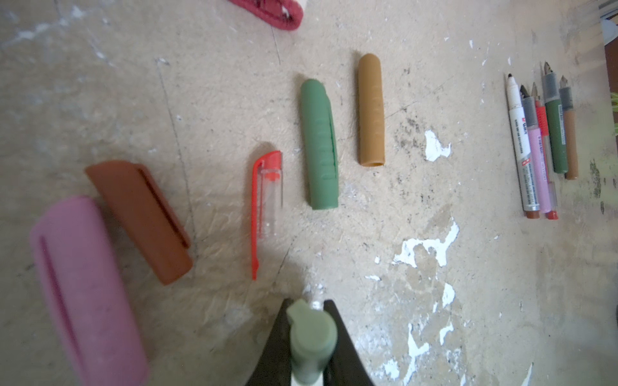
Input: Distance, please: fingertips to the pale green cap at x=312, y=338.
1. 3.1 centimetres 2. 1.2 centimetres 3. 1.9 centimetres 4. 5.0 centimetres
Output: 1. 3.1 centimetres
